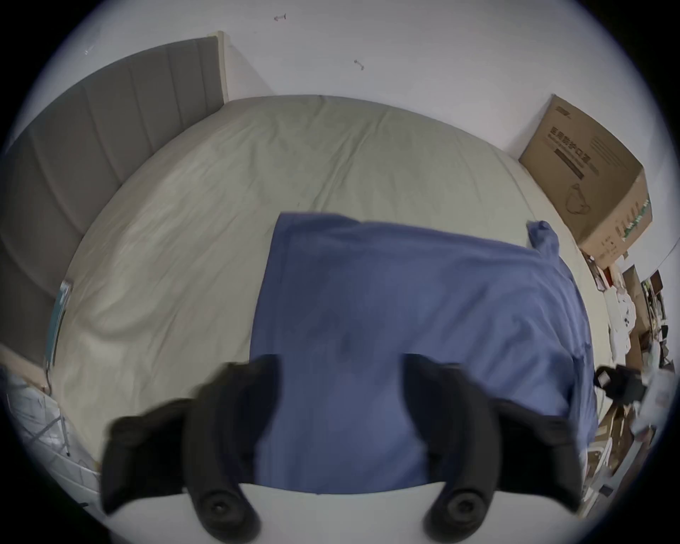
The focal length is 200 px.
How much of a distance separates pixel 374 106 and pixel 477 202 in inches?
22.76

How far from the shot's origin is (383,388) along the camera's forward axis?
15.4 centimetres

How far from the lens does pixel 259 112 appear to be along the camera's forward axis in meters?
0.461

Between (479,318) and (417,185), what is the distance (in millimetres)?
235

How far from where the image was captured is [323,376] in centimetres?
15.2

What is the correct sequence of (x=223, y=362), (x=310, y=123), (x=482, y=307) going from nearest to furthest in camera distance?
(x=223, y=362) → (x=482, y=307) → (x=310, y=123)

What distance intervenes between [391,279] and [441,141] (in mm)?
542

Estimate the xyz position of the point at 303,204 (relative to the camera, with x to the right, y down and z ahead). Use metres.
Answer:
(-0.048, -0.090, 0.251)

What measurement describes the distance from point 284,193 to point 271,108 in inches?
19.65

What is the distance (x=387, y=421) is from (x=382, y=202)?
263 millimetres

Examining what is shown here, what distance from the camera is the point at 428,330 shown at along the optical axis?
0.607 ft

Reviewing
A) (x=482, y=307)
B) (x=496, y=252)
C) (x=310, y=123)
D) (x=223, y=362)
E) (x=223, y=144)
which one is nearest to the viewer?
(x=223, y=362)

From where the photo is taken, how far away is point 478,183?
36.7cm

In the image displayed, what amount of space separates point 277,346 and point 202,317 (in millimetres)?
82

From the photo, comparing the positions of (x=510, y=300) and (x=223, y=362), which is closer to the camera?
(x=223, y=362)

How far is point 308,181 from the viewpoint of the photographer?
0.915 ft

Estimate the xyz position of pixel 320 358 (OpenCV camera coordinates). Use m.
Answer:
(-0.017, 0.073, 0.160)

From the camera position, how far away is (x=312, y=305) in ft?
0.606

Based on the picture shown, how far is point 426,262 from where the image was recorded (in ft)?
0.748

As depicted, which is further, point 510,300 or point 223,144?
point 223,144

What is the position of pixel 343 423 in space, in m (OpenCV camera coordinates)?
(0.003, 0.122, 0.134)

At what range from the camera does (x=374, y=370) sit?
0.161 metres

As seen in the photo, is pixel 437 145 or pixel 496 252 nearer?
pixel 496 252
